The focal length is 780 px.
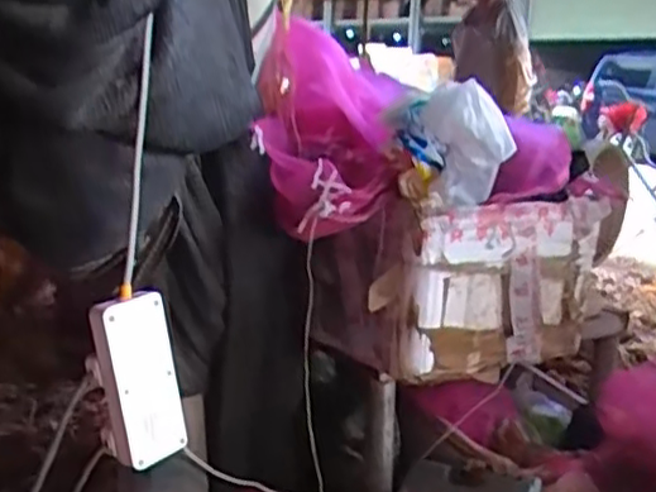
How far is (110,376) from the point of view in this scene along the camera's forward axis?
34.89 inches

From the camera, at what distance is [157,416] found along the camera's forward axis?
2.985 ft

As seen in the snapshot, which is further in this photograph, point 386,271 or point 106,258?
point 386,271

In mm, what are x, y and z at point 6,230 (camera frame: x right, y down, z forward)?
(-412, -19, 1008)

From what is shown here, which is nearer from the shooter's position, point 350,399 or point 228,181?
point 228,181

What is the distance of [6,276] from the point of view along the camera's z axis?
106.89 inches

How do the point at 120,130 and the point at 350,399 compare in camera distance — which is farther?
the point at 350,399

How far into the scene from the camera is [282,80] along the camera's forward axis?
122.1 cm

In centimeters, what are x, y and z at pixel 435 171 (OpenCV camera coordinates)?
(14.3, -10.0, 104.2)

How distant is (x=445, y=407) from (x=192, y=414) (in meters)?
0.46

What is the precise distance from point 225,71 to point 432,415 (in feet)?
2.40

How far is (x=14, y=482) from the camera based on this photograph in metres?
1.59

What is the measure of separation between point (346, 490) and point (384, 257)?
44.6 cm

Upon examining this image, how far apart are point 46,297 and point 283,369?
65.15 inches

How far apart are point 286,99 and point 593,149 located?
61.1cm

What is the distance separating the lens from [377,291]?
1067 millimetres

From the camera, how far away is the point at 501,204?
1.11 m

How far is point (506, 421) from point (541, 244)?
0.50m

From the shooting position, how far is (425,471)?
133.1 cm

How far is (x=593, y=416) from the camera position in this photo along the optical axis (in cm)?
148.6

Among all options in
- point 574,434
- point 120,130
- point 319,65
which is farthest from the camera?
point 574,434

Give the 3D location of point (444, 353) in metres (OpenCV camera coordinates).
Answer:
(0.165, 0.152, 1.103)

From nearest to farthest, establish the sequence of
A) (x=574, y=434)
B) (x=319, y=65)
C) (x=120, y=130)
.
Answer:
(x=120, y=130), (x=319, y=65), (x=574, y=434)
